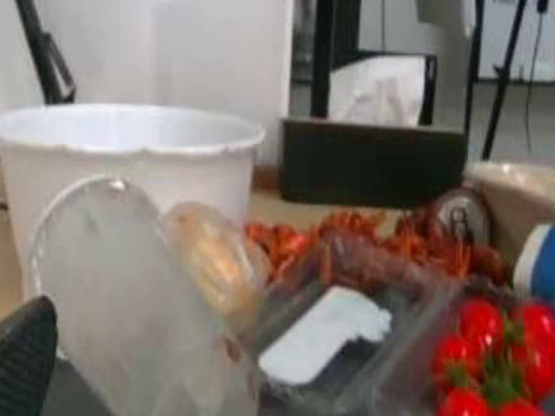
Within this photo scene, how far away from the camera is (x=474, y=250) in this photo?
1.694ft

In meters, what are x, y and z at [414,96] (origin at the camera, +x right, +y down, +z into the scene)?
(0.170, -0.103, 0.786)

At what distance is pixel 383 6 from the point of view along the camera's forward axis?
105.19 inches

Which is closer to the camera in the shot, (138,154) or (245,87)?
(138,154)

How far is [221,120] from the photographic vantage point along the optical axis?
59.1 centimetres

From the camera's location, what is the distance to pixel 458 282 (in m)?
0.434

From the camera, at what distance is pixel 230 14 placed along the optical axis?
0.788m

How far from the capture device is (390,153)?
74.7 centimetres

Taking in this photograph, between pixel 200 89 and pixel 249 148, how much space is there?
0.360 meters

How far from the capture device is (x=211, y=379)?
0.263 metres

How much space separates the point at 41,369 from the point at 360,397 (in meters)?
0.218

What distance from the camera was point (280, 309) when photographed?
40.9 cm

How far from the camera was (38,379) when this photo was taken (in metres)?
0.106

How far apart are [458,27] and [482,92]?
1415mm

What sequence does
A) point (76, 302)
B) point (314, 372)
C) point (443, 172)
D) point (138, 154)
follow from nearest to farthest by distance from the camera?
1. point (76, 302)
2. point (314, 372)
3. point (138, 154)
4. point (443, 172)

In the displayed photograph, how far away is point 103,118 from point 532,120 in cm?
269.3

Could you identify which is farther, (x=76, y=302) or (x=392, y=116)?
(x=392, y=116)

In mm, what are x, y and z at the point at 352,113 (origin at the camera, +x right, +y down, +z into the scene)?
(93, -88, 788)

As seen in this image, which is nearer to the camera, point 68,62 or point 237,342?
point 237,342

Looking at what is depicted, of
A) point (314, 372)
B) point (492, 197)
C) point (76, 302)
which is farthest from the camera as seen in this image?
point (492, 197)

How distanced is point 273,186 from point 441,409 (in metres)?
0.521

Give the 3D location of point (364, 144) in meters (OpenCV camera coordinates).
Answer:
(0.103, -0.055, 0.741)

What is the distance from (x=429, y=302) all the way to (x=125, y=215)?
20.2cm
